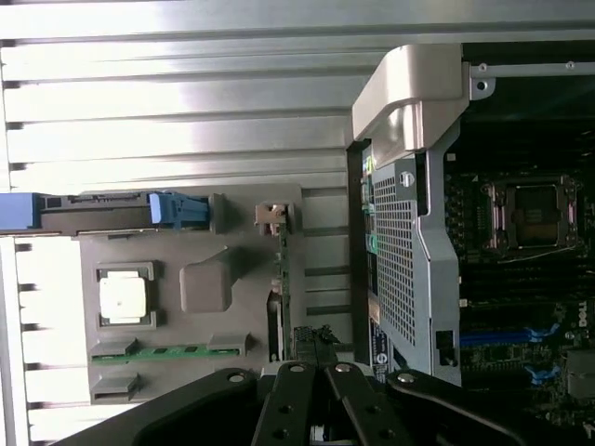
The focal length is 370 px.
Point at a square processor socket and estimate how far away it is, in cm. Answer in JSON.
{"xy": [534, 209], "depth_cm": 35.2}
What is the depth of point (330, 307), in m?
0.370
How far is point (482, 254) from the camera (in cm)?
35.3
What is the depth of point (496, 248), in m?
0.351
